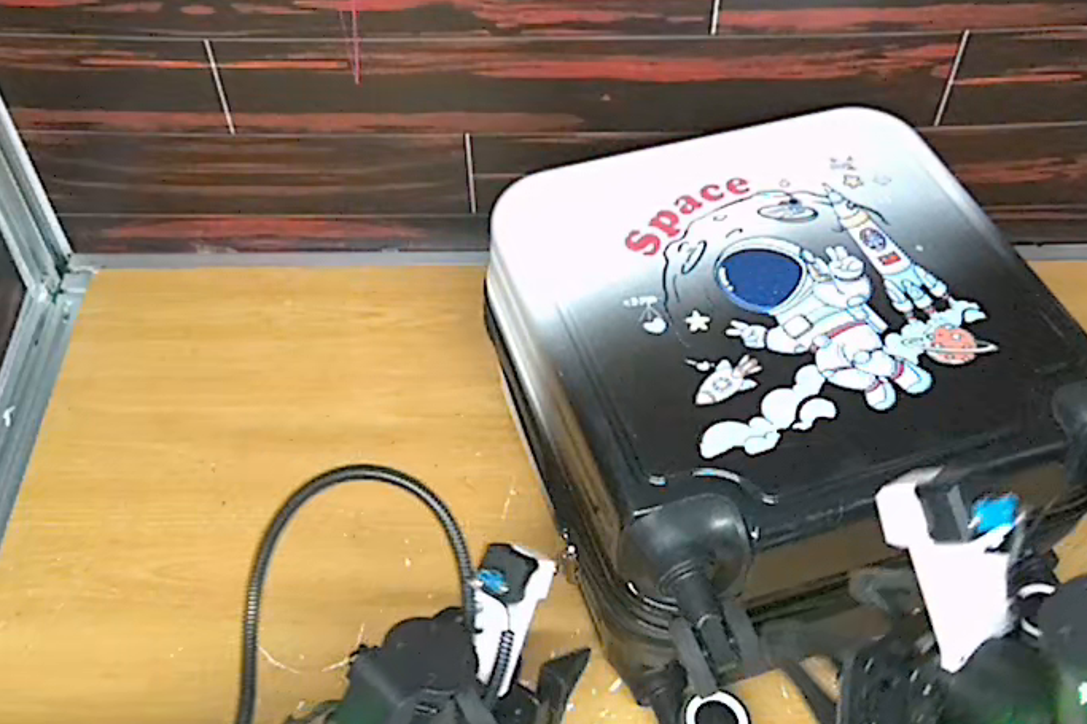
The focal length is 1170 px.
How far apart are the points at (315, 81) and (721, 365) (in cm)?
48.1
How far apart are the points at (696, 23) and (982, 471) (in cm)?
46.7
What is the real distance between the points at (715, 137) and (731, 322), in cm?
22.1
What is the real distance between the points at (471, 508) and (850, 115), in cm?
48.2
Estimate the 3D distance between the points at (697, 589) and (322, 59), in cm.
60.0
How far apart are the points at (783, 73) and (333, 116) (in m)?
0.421
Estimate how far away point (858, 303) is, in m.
0.882
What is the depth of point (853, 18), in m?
1.036
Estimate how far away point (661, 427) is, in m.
0.802
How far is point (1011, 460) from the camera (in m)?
0.799
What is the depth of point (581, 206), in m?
0.952
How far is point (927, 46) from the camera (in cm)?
104.6
